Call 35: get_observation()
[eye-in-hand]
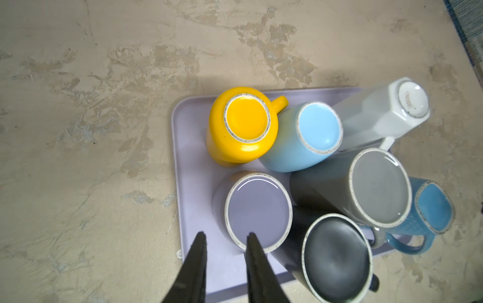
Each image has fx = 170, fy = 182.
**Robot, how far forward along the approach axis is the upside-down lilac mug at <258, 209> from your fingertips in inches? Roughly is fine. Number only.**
3

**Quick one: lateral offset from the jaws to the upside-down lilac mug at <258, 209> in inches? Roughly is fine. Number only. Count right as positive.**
+1

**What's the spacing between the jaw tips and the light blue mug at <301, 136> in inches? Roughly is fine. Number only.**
5

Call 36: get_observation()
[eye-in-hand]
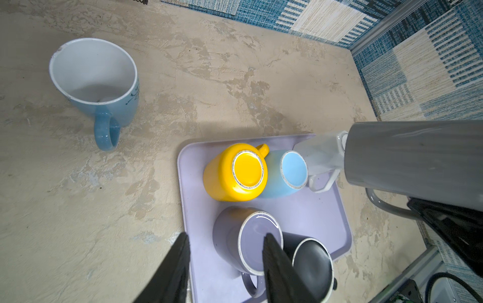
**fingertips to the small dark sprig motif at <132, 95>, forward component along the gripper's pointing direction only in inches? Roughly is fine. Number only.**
6

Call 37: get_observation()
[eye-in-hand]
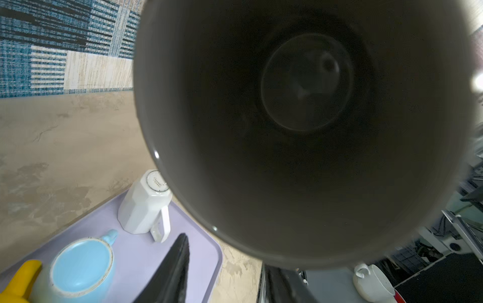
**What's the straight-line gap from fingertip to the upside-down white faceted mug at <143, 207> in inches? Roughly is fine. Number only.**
10

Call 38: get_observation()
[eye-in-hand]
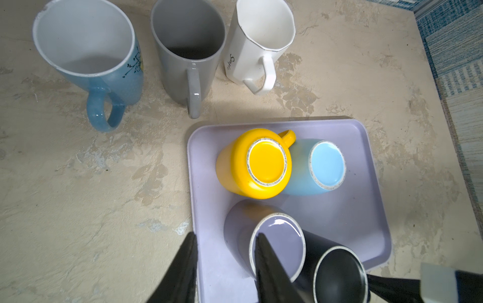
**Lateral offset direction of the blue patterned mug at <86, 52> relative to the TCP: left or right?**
left

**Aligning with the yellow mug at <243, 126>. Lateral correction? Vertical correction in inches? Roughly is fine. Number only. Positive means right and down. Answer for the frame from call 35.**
[+1, -1]

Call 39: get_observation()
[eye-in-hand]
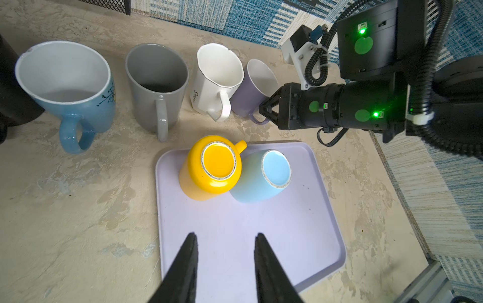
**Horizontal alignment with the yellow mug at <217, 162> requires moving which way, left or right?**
left

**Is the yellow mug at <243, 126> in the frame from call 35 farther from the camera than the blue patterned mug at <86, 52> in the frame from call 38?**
nope

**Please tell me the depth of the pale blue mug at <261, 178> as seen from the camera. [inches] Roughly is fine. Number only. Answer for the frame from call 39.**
10

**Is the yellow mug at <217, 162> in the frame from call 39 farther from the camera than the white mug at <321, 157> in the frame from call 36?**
nope

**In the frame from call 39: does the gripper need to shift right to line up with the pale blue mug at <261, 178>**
yep

